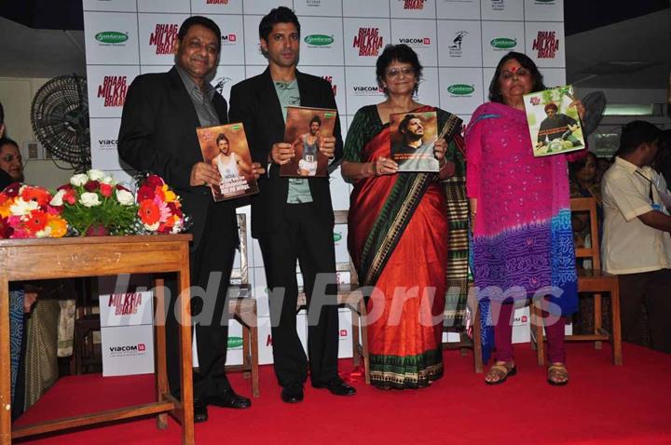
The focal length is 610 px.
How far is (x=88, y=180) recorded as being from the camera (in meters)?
2.20

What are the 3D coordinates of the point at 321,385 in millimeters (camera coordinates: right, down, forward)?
(-68, 826, 3066)

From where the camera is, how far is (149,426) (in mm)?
2643

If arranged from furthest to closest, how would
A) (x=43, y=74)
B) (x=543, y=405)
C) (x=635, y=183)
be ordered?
(x=43, y=74), (x=635, y=183), (x=543, y=405)

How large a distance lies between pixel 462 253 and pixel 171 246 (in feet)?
5.48

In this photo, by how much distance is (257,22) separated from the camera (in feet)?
13.7

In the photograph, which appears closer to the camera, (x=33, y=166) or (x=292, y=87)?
(x=292, y=87)

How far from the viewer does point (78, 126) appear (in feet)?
19.5

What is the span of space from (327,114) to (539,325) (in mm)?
1776

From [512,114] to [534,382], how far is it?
4.53 ft

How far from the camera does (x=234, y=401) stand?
9.26 ft

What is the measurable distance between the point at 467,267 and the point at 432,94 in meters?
1.61

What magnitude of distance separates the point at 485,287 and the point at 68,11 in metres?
4.36

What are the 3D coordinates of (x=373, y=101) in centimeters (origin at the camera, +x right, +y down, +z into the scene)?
(27, -87, 435)

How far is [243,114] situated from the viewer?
9.61ft

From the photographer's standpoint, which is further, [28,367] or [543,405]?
[28,367]

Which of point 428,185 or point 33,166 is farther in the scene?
point 33,166

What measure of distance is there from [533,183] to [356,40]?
187 cm

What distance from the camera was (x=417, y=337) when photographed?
3035 millimetres

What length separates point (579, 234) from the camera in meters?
4.88

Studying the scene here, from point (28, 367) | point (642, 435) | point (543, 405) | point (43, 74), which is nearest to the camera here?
point (642, 435)

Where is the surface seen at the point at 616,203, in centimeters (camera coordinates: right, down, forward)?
(184, -12, 396)

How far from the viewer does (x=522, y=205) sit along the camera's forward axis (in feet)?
10.0
